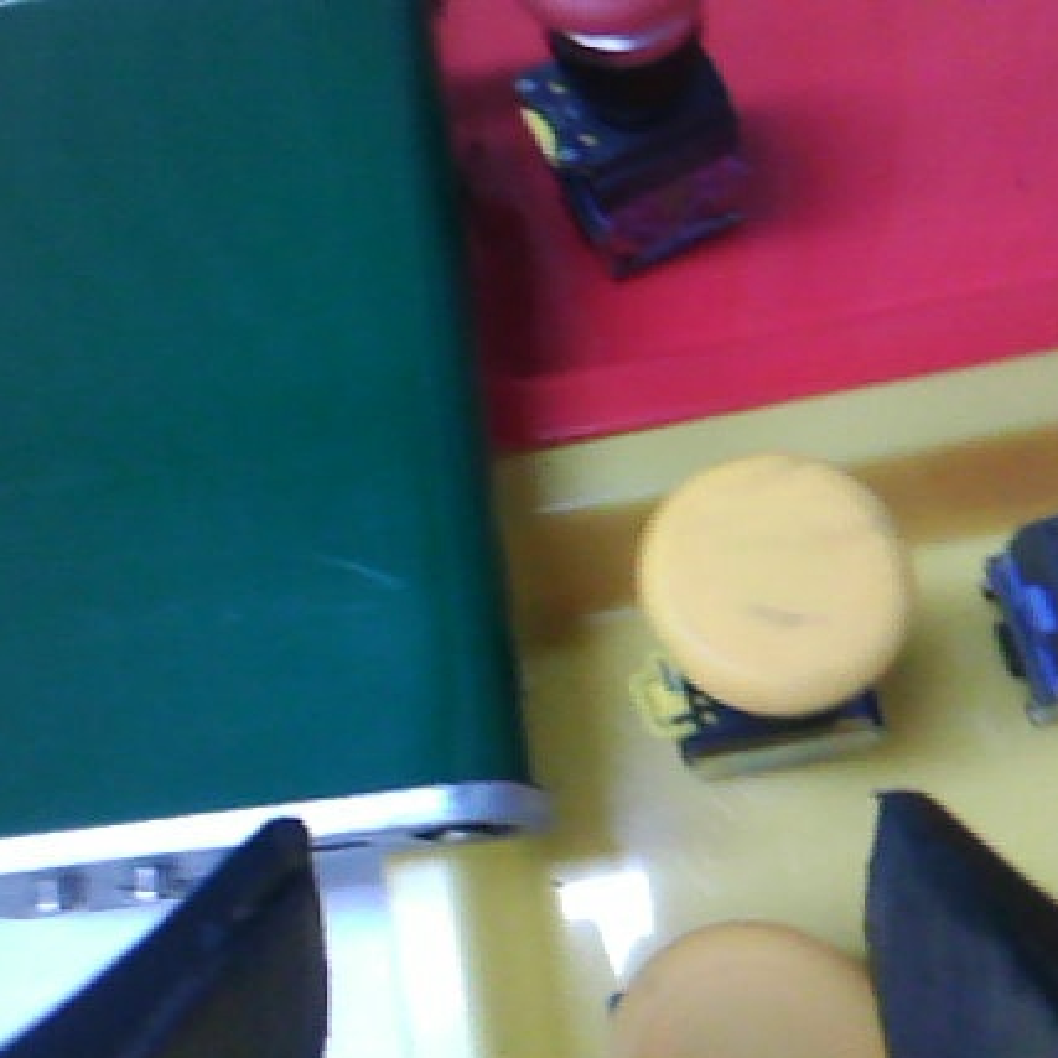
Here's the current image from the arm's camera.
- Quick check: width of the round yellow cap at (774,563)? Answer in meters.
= 0.036
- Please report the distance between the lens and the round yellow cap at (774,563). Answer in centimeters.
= 17.0
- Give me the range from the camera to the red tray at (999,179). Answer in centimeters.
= 27.6
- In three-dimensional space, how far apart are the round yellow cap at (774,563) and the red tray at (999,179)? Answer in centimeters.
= 15.3
